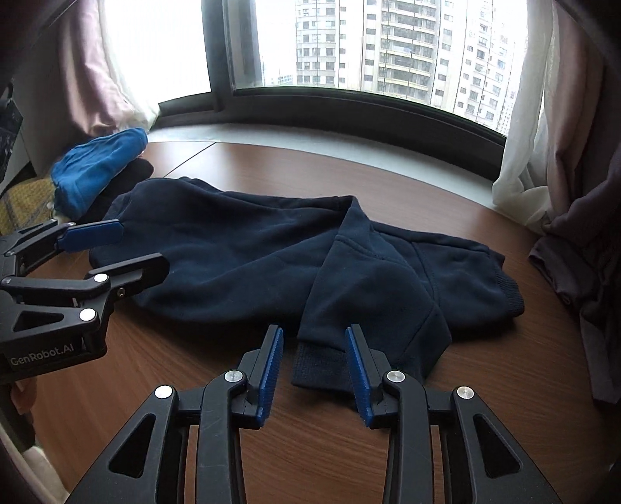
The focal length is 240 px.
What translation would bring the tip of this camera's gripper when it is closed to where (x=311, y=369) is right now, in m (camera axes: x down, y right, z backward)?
(0.034, -0.003, -0.023)

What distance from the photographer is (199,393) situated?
6.6 cm

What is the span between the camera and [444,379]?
0.159m

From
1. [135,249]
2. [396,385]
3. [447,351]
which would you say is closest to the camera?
[396,385]

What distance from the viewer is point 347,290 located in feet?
0.566

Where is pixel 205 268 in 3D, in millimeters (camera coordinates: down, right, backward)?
(2, -99, -203)

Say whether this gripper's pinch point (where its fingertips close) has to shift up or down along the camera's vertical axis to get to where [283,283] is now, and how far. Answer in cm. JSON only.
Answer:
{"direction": "up", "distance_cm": 2.3}

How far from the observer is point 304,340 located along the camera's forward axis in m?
0.157

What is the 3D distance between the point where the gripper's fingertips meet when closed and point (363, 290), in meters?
0.060

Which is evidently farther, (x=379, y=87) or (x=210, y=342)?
(x=379, y=87)

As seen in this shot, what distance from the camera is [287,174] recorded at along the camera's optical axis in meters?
0.346

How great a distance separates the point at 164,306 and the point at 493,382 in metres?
0.301

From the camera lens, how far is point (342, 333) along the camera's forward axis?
0.534ft

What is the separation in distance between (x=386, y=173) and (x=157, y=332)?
14.91 inches

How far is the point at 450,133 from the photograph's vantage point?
0.343 metres

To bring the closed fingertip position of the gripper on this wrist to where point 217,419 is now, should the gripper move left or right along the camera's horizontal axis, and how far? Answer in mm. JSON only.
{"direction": "left", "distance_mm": 28}

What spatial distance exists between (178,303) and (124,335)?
0.091m

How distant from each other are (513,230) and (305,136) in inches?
16.98

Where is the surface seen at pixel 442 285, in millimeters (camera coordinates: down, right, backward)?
(18, 116, -193)

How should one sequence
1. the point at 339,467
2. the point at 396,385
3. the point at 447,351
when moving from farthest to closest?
the point at 447,351
the point at 339,467
the point at 396,385

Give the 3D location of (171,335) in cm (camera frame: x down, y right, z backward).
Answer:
(6.4, -13.0, -18.5)

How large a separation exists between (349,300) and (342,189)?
0.650 ft

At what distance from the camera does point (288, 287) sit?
0.178 metres

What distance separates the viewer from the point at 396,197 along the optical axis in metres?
0.309

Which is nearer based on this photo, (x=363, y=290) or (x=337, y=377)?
(x=337, y=377)

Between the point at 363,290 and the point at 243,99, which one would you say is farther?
the point at 243,99

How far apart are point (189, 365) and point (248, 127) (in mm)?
547
